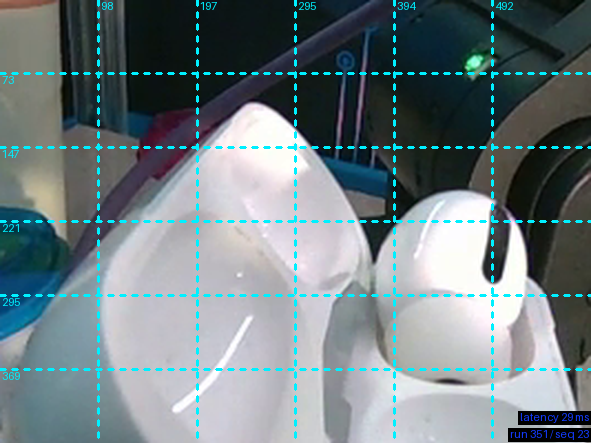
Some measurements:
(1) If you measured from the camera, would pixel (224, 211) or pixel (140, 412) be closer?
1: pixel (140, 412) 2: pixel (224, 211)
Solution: 1
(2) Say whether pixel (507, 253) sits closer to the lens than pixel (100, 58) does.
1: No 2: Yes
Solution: 2
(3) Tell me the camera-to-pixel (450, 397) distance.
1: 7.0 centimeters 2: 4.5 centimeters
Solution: 1
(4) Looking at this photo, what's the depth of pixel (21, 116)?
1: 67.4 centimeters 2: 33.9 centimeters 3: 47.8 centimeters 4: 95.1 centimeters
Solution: 3
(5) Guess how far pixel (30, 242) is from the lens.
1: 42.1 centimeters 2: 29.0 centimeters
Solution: 1
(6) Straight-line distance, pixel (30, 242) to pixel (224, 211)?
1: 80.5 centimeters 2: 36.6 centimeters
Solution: 2
